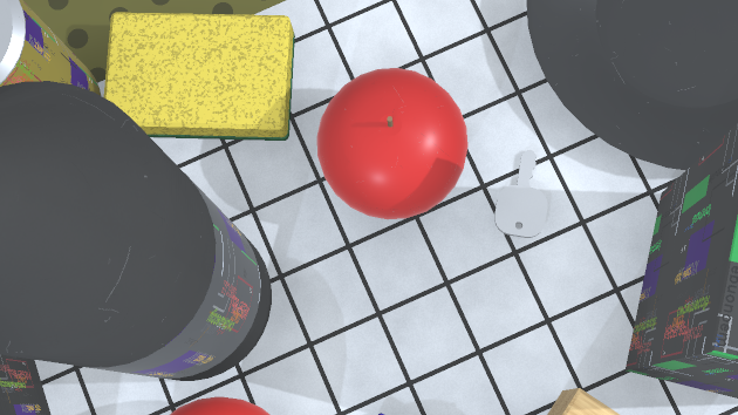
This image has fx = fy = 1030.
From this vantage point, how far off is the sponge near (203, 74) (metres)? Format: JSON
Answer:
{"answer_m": 0.547}
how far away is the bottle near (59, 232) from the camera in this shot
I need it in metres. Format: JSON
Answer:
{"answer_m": 0.284}
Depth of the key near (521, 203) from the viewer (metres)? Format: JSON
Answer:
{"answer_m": 0.548}
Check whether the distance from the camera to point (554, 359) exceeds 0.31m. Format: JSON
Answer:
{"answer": true}
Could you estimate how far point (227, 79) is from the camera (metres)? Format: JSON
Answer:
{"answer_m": 0.546}
